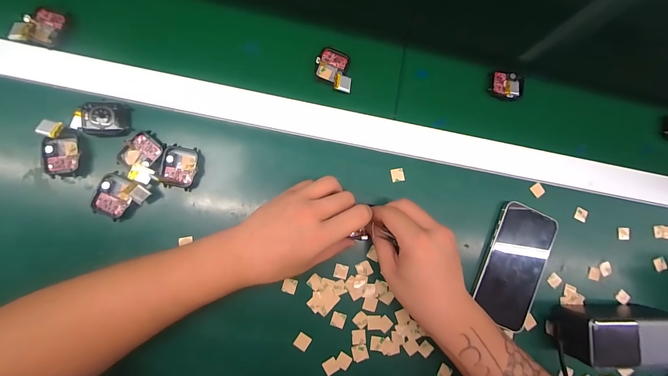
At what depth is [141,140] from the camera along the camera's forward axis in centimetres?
31.6

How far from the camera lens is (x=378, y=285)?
340mm

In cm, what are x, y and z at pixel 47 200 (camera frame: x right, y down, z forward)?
(-30.2, 1.3, 30.5)

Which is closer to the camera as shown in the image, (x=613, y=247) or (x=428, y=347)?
(x=428, y=347)

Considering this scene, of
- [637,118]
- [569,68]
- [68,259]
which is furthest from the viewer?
[569,68]

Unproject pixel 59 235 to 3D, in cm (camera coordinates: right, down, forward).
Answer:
(-28.9, 5.0, 30.5)

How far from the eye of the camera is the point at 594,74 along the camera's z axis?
0.742 meters

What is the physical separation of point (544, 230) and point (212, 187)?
59.8cm

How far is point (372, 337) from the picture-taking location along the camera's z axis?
1.097 ft

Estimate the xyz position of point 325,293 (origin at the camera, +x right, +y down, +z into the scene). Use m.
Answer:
(-0.010, 0.121, 0.332)

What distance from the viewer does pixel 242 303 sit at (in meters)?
0.318

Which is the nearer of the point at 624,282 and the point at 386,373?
the point at 386,373

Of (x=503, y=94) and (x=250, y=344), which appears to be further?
(x=503, y=94)

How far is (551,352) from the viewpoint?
351 mm

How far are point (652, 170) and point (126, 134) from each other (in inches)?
27.38

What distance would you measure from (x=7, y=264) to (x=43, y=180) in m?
0.095

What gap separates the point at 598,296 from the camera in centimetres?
37.0

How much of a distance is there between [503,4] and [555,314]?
2.698 ft

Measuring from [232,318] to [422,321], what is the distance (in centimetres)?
19.9

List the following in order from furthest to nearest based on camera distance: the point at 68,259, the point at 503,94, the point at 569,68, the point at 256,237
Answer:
the point at 569,68 → the point at 503,94 → the point at 68,259 → the point at 256,237

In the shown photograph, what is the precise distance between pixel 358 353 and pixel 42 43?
19.30 inches

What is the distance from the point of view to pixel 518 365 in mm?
279

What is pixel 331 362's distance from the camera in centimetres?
32.8
